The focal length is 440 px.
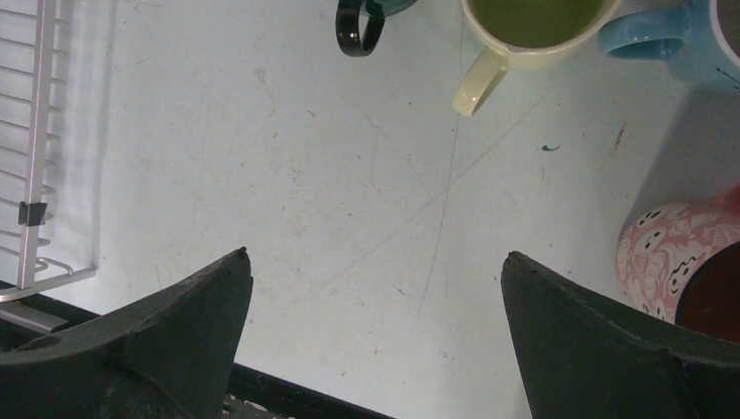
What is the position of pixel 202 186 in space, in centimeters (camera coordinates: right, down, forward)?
(-15.2, -2.1, 39.7)

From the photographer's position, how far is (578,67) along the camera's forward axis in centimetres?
30.1

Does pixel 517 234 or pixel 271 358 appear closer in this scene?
pixel 517 234

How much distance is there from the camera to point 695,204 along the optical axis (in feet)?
0.883

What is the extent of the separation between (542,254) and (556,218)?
0.029 m

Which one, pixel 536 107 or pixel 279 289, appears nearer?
pixel 536 107

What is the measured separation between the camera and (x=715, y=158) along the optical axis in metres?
0.285

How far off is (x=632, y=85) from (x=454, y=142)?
127mm

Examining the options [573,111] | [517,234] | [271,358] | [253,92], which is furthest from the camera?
[271,358]

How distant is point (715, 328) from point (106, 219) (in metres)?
0.522

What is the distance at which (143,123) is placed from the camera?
406mm

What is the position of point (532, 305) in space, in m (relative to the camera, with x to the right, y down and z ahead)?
(0.044, 0.026, 0.117)

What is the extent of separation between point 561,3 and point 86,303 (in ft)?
1.692

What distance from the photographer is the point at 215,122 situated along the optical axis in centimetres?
38.5

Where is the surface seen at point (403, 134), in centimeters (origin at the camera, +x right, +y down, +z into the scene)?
(2.6, -5.9, 34.1)

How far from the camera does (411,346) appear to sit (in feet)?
1.195

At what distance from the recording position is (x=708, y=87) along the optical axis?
233 mm

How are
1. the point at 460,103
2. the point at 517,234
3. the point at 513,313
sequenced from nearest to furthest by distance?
the point at 513,313, the point at 460,103, the point at 517,234

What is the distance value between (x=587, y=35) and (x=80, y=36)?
43.6 centimetres

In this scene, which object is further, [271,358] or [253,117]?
[271,358]

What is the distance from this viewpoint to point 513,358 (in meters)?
0.342

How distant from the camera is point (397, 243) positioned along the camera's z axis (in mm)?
355

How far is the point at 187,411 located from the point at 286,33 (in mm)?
320
